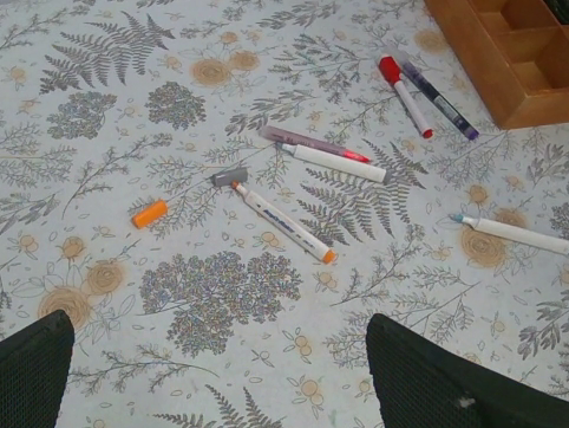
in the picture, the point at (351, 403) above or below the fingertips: below
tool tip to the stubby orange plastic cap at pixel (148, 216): 294 mm
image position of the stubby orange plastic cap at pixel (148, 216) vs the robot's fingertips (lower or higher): higher
